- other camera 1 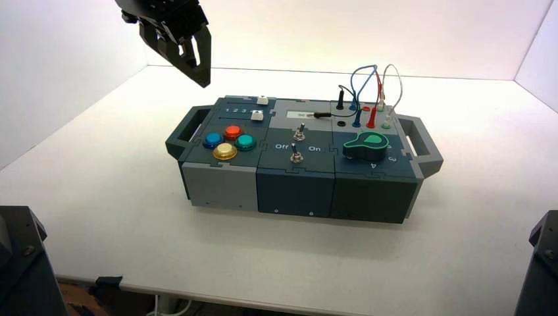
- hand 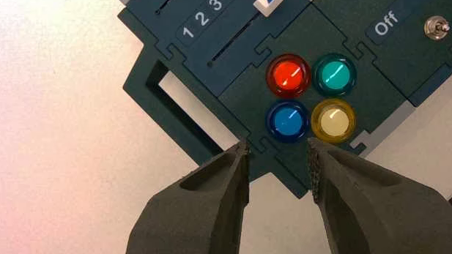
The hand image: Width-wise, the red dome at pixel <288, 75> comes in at 0.032 meters.
